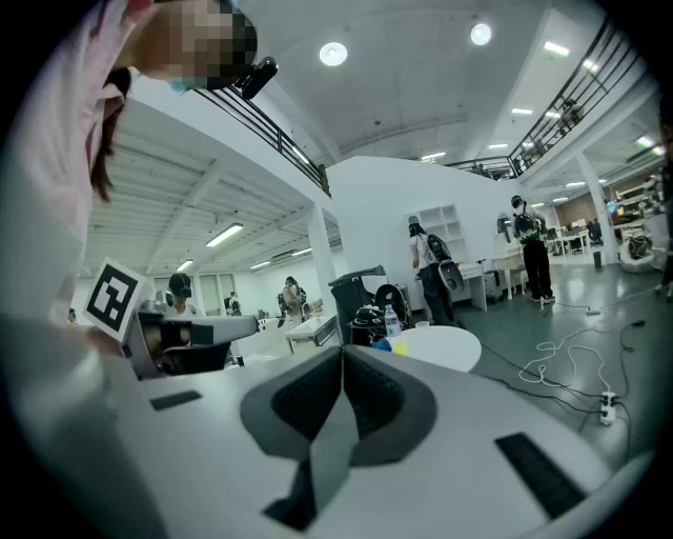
How far does the surface at (331, 306) lie from the point of view of this shot? Round it.
Answer:
That's 2.4 m.
Depth of the surface at (298, 217) from the viewer? Round it.
Answer:
The depth is 3.1 m.
Estimate depth: the table at (447, 346). Round it.
Answer:
Somewhere near 0.6 m.
Is the surface at (359, 187) or is the surface at (240, 290) the farther one from the camera?
Answer:
That's the surface at (240, 290).
Which object lies further away from the lens, the surface at (339, 257) or the surface at (328, 182)?
Answer:
It's the surface at (339, 257).
